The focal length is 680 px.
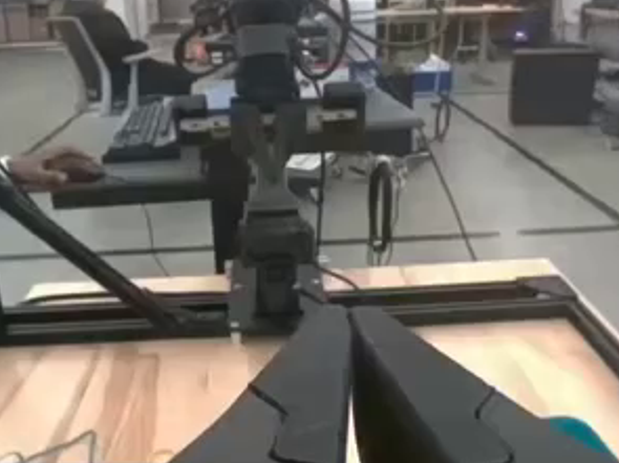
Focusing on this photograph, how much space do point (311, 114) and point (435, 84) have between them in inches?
159.24

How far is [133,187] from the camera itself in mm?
1238

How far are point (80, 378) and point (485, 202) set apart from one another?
3.278m

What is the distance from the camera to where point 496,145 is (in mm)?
4478

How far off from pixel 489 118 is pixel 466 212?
1.209 metres

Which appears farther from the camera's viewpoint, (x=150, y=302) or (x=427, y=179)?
(x=427, y=179)

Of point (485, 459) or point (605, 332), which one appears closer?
point (485, 459)

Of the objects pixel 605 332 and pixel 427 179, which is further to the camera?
pixel 427 179

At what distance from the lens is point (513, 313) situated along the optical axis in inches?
34.16

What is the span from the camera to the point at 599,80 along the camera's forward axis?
438.7 cm

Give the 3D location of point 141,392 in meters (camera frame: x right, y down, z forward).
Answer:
(-0.184, 0.176, 0.739)

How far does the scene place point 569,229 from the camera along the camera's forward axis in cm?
340.5

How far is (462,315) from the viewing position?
86.5cm

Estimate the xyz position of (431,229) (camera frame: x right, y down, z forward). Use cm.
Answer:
(60.1, -1.2, 340.1)

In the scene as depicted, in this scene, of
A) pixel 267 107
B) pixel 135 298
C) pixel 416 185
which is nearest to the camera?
pixel 267 107

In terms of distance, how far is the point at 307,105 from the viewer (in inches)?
26.13

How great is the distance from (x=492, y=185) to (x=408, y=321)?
334.0 cm

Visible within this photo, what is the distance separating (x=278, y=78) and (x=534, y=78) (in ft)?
13.545

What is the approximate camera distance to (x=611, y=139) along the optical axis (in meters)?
4.473

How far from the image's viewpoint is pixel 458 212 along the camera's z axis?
3.573 metres

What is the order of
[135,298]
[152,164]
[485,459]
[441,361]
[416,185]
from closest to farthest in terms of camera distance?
[485,459] < [441,361] < [135,298] < [152,164] < [416,185]

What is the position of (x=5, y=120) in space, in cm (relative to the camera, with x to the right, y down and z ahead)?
(-157.7, -57.6, 343.6)

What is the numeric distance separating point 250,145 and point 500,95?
419.3 cm
